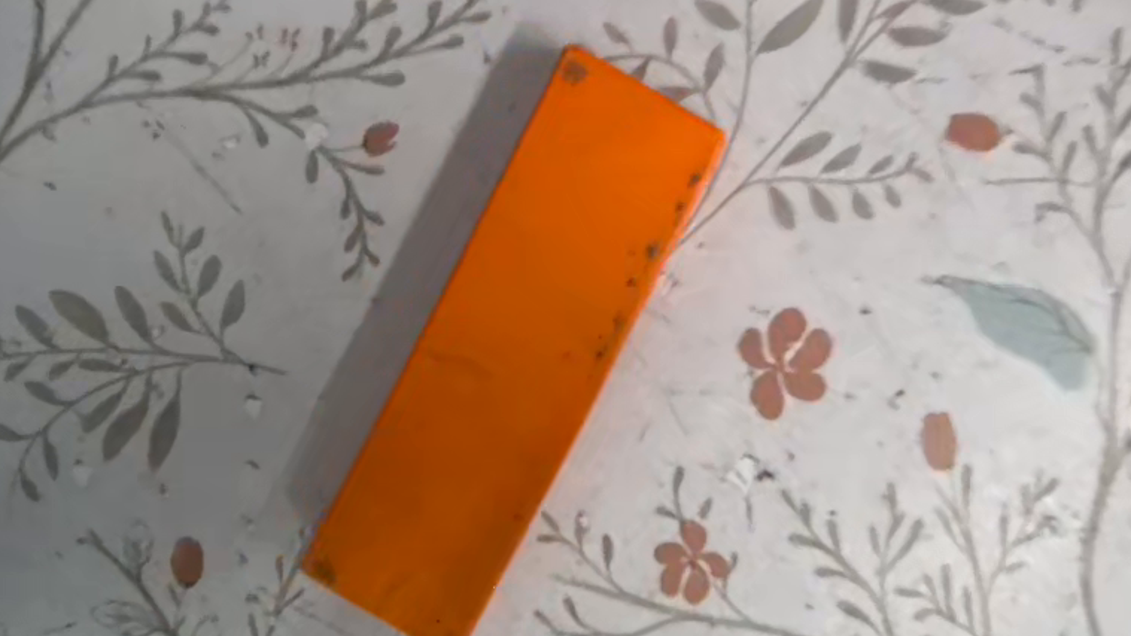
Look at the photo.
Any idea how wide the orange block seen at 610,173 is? The orange block seen at 610,173 is approximately 1.1 inches in width.
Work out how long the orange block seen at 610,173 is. At full length, the orange block seen at 610,173 measures close to 3.4 inches.
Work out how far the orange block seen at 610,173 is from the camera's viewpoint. The orange block seen at 610,173 is at a depth of 6.0 inches.
